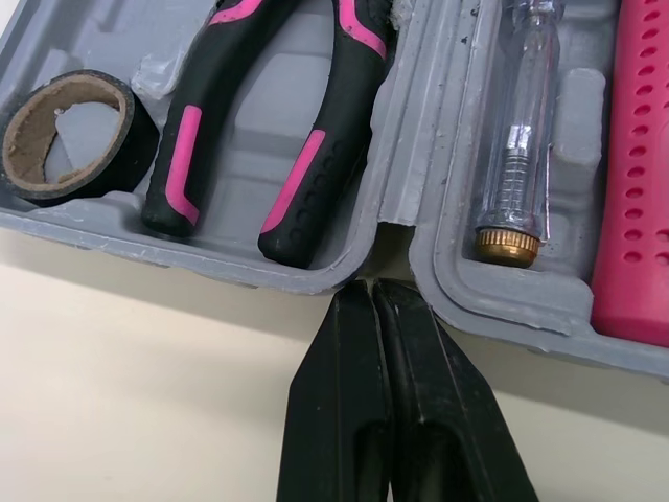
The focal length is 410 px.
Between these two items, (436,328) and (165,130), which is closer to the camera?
(436,328)

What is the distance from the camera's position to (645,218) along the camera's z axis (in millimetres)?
81

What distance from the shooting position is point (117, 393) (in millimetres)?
103

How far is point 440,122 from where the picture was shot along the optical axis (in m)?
0.092

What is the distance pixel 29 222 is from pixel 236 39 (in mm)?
70

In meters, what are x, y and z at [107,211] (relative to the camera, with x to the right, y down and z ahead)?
(-0.056, -0.010, 0.100)

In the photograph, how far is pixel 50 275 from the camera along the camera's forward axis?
4.51 inches

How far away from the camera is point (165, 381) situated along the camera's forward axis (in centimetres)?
10.2

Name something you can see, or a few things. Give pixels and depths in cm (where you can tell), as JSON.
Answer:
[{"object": "clear tester screwdriver", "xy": [520, 137]}, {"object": "black tape roll", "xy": [68, 137], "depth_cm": 11.4}]

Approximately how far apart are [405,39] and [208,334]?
8.9 centimetres

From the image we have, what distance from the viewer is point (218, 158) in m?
0.109

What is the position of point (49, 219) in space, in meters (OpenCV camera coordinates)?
(-0.071, -0.008, 0.101)

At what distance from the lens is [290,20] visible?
116 mm

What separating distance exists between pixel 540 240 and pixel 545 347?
2.4cm

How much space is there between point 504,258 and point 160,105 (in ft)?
0.315

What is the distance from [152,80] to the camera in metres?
0.110

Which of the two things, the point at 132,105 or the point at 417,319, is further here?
the point at 132,105

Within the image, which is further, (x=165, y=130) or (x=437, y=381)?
(x=165, y=130)
